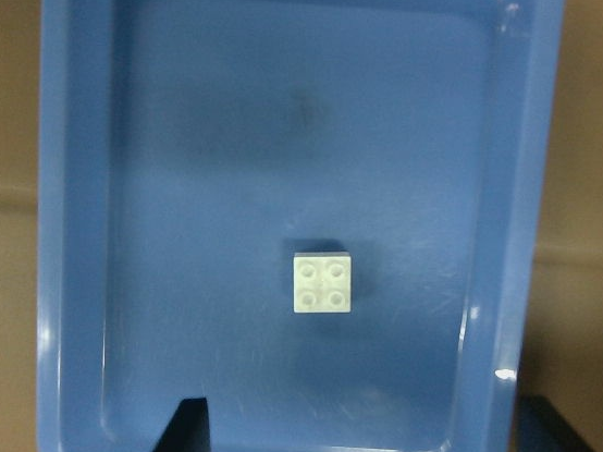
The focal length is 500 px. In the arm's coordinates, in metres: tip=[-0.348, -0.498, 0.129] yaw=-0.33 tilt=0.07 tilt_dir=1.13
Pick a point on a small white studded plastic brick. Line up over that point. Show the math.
Small white studded plastic brick: pixel (321, 273)
Where the gripper would land: (348, 312)
Error right in the image ≈ -0.015 m
Error up in the image ≈ 0.023 m
Image right, in the arm's axes = (cos(yaw), sin(yaw)) = (cos(-0.33), sin(-0.33)) = (0.946, -0.324)
Image up, in the arm's axes = (-sin(yaw), cos(yaw)) = (0.324, 0.946)
Move = error right × image right + error up × image up = -0.015 × (0.946, -0.324) + 0.023 × (0.324, 0.946) = (-0.007, 0.027) m
Goal = tip + move = (-0.348, -0.498) + (-0.007, 0.027) = (-0.355, -0.471) m
Length of the move = √((-0.007)² + 0.027²) = 0.028 m
Lined up before the move (within 0.02 m)? 0.028 ≥ 0.02, so no
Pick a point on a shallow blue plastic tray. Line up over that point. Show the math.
Shallow blue plastic tray: pixel (247, 113)
Where the gripper would land: (348, 312)
Error right in the image ≈ -0.056 m
Error up in the image ≈ 0.115 m
Image right, in the arm's axes = (cos(yaw), sin(yaw)) = (cos(-0.33), sin(-0.33)) = (0.946, -0.324)
Image up, in the arm's axes = (-sin(yaw), cos(yaw)) = (0.324, 0.946)
Move = error right × image right + error up × image up = -0.056 × (0.946, -0.324) + 0.115 × (0.324, 0.946) = (-0.016, 0.127) m
Goal = tip + move = (-0.348, -0.498) + (-0.016, 0.127) = (-0.364, -0.371) m
Length of the move = √((-0.016)² + 0.127²) = 0.128 m
Lined up before the move (within 0.02 m)? 0.128 ≥ 0.02, so no
